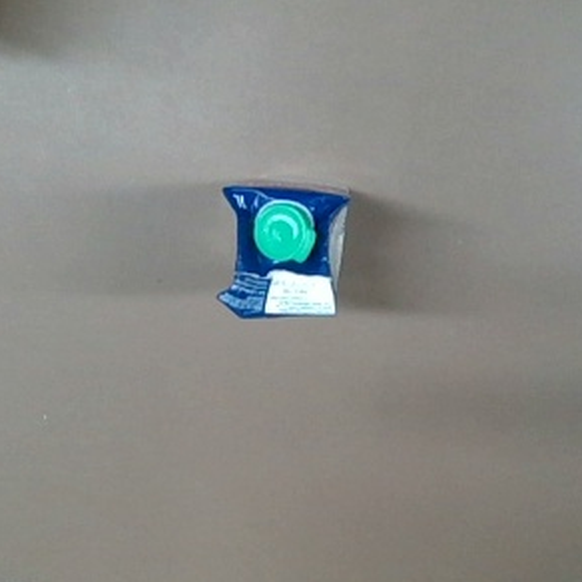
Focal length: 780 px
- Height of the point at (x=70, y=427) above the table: 0.00 metres
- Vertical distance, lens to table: 0.62 metres
